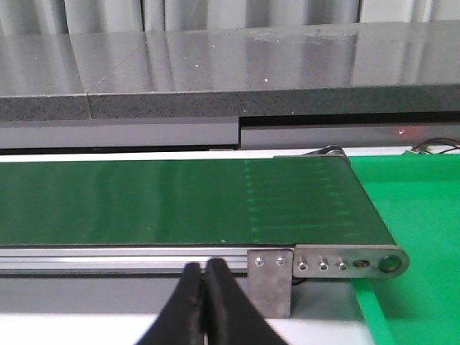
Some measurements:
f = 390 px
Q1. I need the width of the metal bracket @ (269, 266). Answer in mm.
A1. about 33 millimetres

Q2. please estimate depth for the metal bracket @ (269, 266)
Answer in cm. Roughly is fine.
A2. about 30 centimetres

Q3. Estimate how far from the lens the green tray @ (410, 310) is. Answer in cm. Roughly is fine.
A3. about 32 centimetres

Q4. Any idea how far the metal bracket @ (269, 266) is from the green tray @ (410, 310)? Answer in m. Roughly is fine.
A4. about 0.13 metres

